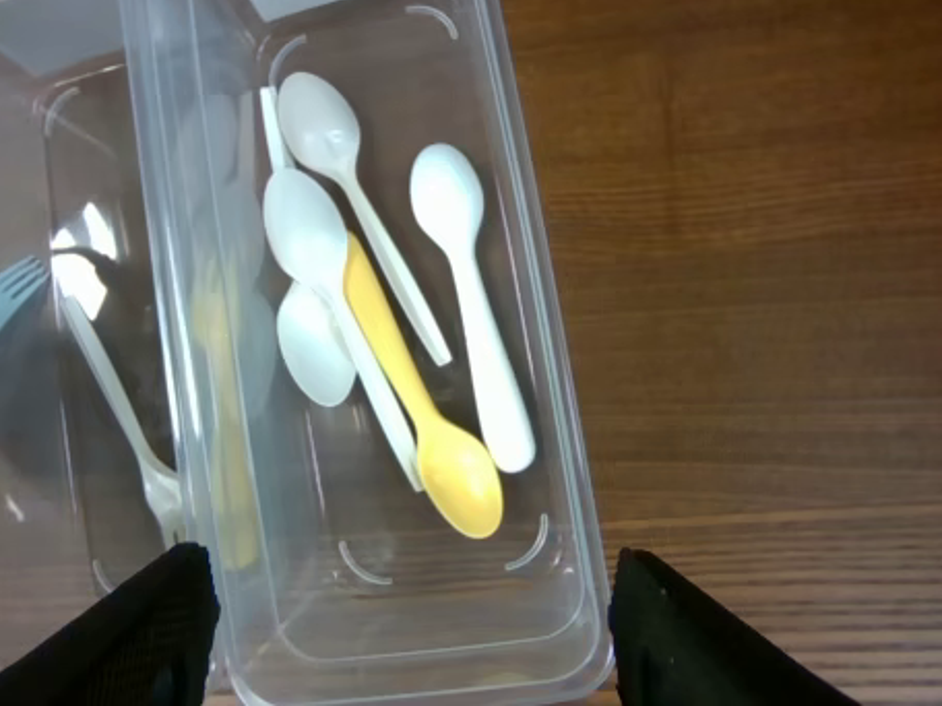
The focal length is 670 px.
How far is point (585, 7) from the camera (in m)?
0.33
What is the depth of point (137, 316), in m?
0.35
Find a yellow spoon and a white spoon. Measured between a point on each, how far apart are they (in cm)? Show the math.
Yellow spoon: pixel (455, 467), depth ≈ 29.7 cm
White spoon: pixel (447, 188), depth ≈ 31.0 cm
Gap in the image plane ≈ 12.6 cm
Depth gap = 31.0 - 29.7 = 1.3 cm
Total distance = √(gap in the image plane² + depth gap²) = √(12.6² + 1.3²) = 12.7 cm
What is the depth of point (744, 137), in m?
0.31
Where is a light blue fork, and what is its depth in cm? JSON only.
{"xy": [15, 285], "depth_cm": 36.3}
